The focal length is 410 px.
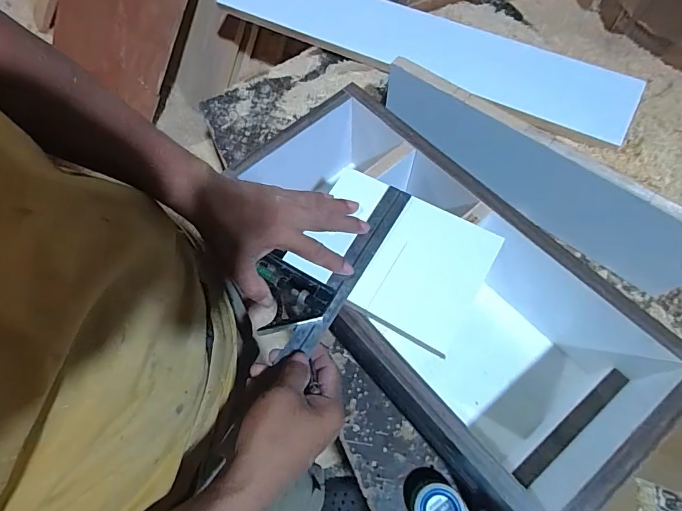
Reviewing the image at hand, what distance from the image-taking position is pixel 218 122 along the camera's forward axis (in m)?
0.70

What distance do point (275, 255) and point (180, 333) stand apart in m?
0.13

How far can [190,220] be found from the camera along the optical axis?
0.36 meters

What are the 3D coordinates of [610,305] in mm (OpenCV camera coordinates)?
(251, 48, 415)

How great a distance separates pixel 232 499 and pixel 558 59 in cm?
75.4

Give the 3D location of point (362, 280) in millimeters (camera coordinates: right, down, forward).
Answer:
(19, 24, 404)

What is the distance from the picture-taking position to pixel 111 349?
244 mm

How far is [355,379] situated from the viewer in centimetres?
52.3

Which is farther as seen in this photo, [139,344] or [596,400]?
[596,400]

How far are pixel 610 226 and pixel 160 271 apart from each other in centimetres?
49.2

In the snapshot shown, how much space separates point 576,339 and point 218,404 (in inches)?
15.57

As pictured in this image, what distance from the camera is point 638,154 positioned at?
24.72 inches

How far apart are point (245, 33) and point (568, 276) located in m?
0.91

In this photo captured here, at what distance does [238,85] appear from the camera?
73.2 cm

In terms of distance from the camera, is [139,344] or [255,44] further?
[255,44]

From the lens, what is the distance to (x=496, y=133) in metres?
0.53

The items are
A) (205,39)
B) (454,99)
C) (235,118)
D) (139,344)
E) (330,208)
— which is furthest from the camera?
(205,39)

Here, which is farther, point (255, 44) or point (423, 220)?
point (255, 44)

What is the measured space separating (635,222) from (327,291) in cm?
35.7

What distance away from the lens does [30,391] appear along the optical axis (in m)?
0.18

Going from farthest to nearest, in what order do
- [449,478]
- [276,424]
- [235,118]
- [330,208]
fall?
1. [235,118]
2. [449,478]
3. [330,208]
4. [276,424]

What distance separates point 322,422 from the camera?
30.7 centimetres

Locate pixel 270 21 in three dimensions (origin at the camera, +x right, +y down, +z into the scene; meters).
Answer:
(-0.134, -0.437, 0.764)
